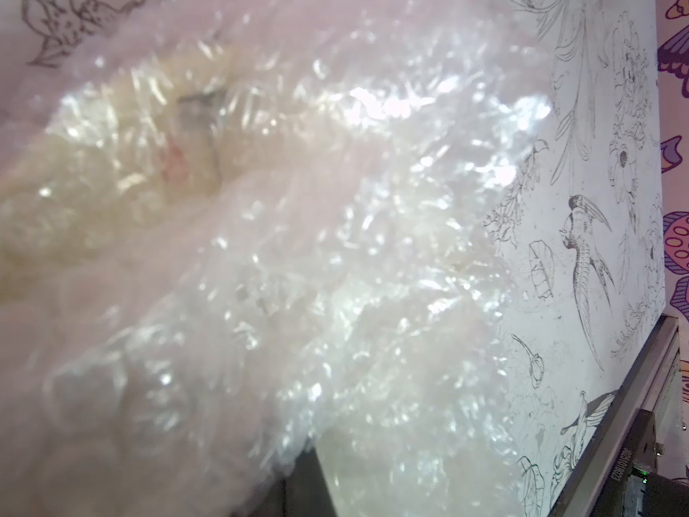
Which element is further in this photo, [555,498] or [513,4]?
[555,498]

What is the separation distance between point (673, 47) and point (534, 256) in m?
0.459

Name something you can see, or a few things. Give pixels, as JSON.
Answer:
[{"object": "cream-yellow plate", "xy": [78, 190]}, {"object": "bubble wrap", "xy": [344, 246]}]

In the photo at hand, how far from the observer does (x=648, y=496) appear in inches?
14.10

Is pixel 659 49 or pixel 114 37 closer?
pixel 114 37

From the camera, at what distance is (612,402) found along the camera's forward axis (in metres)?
0.368

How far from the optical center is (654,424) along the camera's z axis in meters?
0.428

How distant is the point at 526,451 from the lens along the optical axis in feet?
0.798

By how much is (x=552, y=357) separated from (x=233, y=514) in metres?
0.254

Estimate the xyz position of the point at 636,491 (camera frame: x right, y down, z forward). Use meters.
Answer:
(0.236, 0.178, 0.357)

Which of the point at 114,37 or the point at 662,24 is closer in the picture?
the point at 114,37

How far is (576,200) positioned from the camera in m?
0.287

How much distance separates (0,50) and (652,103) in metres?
0.588

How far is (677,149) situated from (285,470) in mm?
648

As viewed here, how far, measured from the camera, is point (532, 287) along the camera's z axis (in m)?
0.239

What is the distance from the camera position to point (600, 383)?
13.44 inches

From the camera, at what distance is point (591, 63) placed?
29.9 cm

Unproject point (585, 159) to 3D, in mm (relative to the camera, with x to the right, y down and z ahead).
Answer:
(177, -71, 298)
